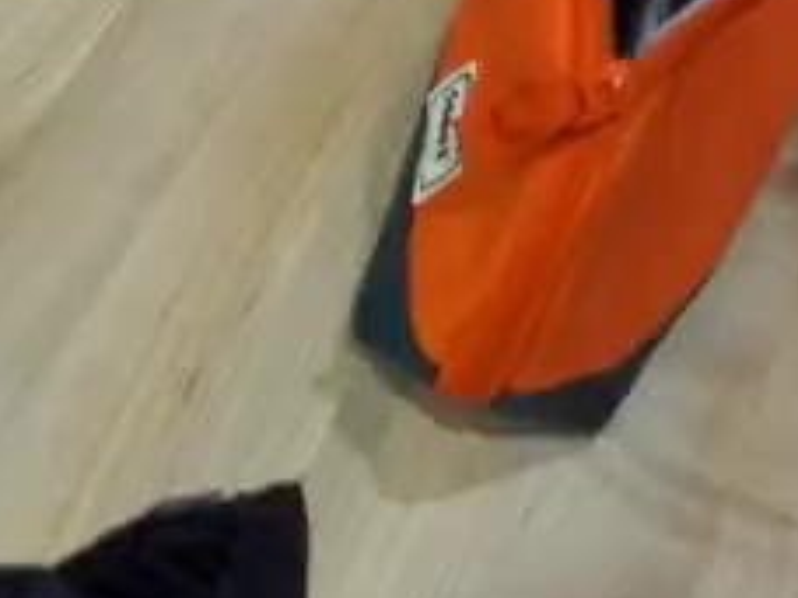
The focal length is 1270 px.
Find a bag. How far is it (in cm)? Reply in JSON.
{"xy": [607, 166], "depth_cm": 28.8}
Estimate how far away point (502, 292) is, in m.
0.304
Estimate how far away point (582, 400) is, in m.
0.344
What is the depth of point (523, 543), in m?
0.339
